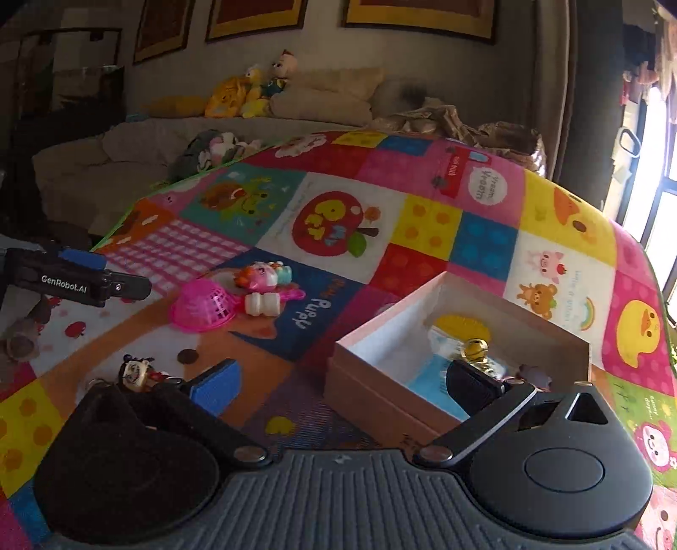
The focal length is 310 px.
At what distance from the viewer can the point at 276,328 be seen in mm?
339

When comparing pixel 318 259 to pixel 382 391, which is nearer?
pixel 382 391

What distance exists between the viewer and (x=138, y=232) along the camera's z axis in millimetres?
507

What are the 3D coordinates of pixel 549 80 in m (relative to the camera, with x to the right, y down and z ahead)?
(0.549, -0.547, 0.563)

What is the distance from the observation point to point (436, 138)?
62.2 cm

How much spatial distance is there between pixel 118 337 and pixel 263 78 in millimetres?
1582

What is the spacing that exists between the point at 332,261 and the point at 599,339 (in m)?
0.467

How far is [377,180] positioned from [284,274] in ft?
0.880

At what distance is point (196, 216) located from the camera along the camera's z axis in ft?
1.840

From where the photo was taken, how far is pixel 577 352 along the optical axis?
267 millimetres

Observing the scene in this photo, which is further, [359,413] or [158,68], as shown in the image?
[158,68]

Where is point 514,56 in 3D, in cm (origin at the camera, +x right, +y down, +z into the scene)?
(71.8, -96.2, 90.7)

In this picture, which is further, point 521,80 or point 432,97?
point 432,97

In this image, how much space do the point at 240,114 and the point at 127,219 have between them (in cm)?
108.5

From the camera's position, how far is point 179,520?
0.118ft

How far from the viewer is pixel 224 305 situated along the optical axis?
33.4 cm

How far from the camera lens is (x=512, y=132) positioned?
2.328ft

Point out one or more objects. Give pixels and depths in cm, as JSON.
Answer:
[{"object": "gold bell", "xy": [474, 349], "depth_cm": 25.2}, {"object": "small doll keychain", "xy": [137, 372], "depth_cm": 21.2}, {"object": "open cardboard box", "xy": [381, 339], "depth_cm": 28.8}]
